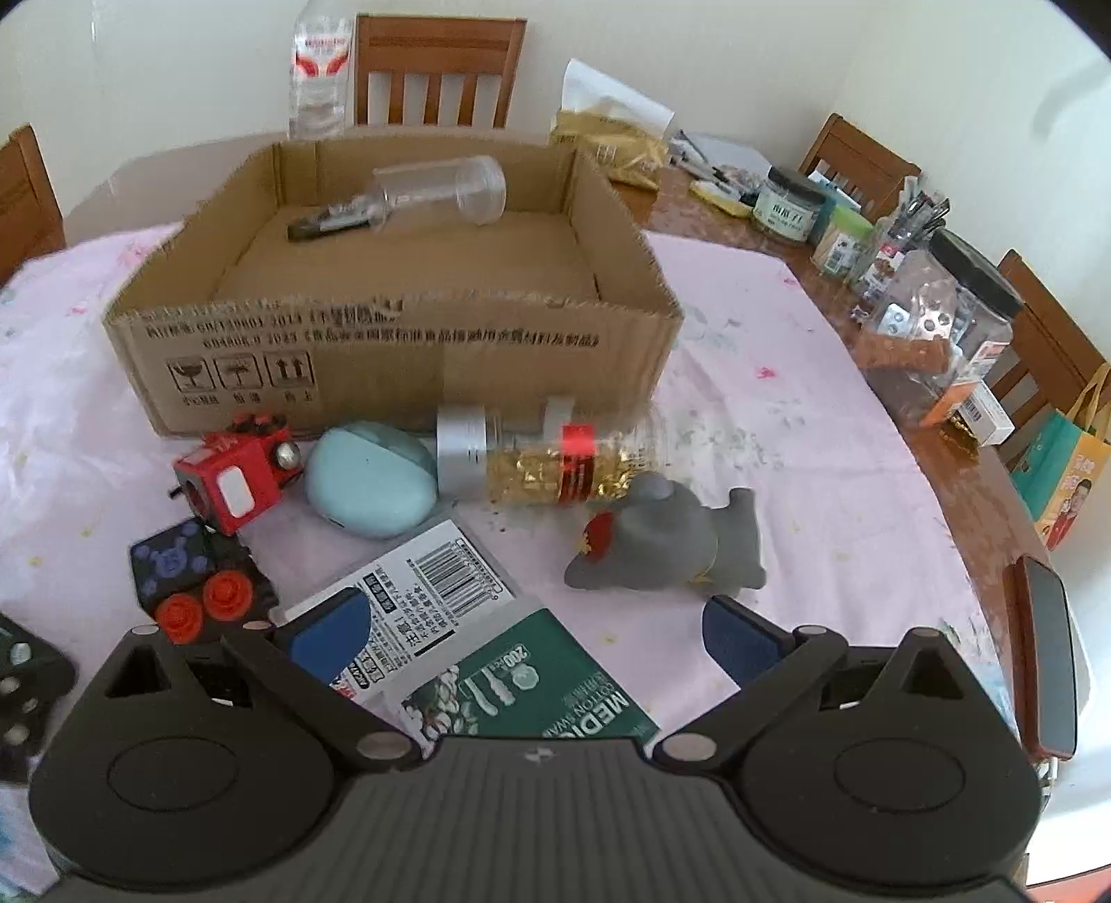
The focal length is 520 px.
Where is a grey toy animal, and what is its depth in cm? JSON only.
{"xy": [657, 537], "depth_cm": 16.6}
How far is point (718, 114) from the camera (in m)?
1.112
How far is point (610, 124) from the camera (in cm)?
46.6
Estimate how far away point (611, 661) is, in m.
0.191
